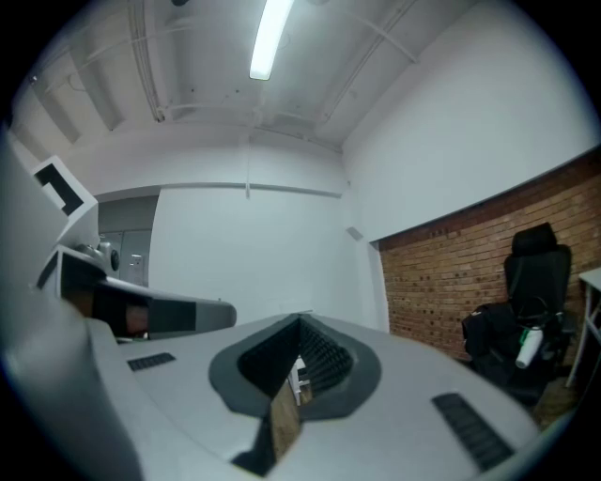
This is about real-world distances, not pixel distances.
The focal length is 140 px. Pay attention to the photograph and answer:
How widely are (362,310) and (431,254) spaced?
1.024 meters

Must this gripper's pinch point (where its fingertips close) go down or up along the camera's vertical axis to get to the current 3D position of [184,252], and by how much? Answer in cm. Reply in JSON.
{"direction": "down", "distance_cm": 6.2}

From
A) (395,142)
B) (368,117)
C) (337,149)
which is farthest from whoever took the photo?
(337,149)

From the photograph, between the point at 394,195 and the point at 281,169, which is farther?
the point at 281,169

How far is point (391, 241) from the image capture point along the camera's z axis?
1529 millimetres

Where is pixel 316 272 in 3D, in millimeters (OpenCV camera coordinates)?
(165, 357, 1516)

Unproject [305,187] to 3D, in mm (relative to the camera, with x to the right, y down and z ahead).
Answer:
(48, -644, 1676)

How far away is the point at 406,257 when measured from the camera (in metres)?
1.343

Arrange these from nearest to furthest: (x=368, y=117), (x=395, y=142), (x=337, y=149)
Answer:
1. (x=395, y=142)
2. (x=368, y=117)
3. (x=337, y=149)

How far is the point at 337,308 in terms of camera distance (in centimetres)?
148.9

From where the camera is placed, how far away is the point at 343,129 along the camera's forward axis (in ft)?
5.841

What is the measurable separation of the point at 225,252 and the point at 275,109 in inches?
72.46

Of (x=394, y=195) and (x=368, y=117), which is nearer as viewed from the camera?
(x=394, y=195)

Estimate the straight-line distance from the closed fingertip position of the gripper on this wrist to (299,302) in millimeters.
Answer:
1391

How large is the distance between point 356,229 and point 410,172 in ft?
2.867

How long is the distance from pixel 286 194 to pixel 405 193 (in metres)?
1.275

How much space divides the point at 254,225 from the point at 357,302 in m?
1.481

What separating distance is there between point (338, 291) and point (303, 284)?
43.3cm

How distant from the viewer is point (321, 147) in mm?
1967

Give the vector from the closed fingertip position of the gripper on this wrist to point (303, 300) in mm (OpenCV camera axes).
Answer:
(28, 563, 1287)

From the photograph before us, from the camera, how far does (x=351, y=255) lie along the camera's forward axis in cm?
173.1

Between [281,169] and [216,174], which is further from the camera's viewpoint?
[281,169]

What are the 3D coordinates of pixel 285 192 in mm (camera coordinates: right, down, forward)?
(-188, -573, 1641)

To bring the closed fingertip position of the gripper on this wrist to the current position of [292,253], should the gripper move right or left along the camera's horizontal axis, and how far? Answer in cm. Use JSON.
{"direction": "left", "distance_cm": 9.0}

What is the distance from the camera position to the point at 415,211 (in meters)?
1.101

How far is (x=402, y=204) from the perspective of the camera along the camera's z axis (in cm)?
122.2

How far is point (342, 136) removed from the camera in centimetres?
191.8
